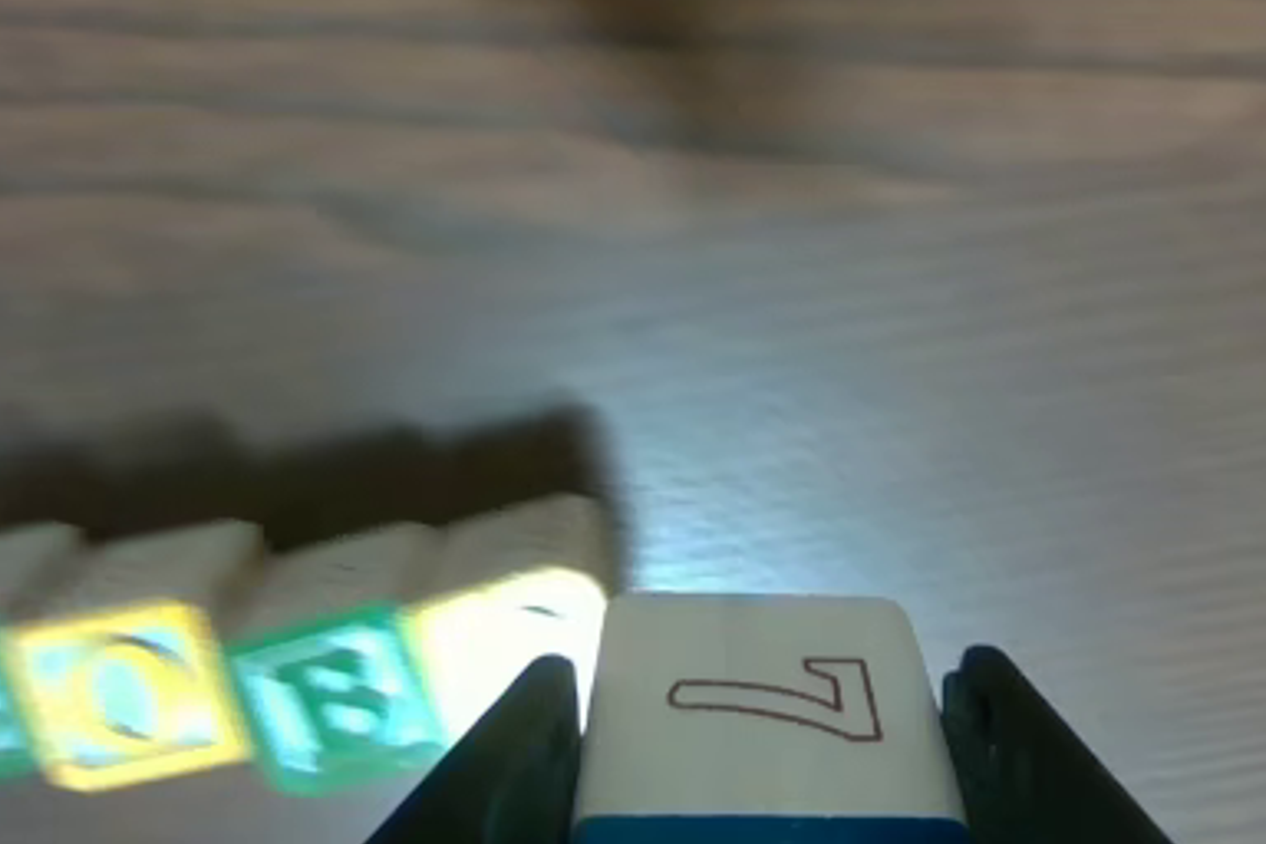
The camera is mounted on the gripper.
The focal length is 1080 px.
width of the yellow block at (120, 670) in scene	3.2 centimetres.
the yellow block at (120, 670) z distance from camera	16.7 centimetres.
